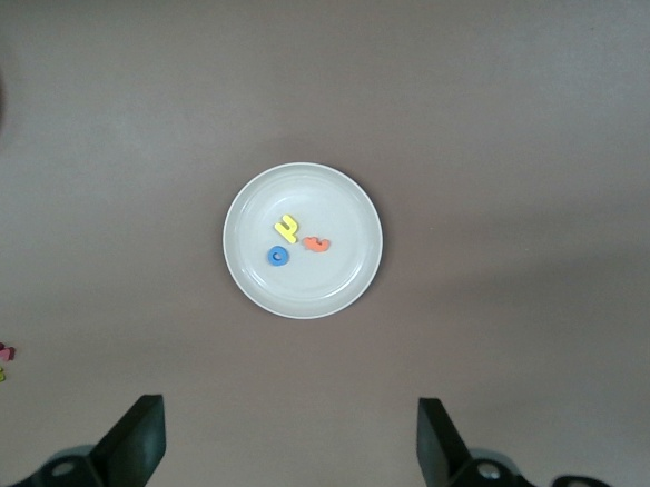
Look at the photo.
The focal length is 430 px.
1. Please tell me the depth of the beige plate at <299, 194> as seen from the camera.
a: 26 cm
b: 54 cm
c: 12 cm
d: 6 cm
b: 54 cm
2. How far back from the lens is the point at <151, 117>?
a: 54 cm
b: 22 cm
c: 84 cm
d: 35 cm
a: 54 cm
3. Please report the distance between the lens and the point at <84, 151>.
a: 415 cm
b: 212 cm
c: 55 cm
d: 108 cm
c: 55 cm
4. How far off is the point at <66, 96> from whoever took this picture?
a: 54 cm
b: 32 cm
a: 54 cm
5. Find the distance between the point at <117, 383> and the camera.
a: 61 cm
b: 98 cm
a: 61 cm
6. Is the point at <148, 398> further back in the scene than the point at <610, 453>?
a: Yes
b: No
b: No
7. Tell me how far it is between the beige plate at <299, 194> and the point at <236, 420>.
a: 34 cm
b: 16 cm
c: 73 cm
a: 34 cm
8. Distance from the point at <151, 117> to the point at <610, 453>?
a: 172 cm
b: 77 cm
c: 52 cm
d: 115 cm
b: 77 cm
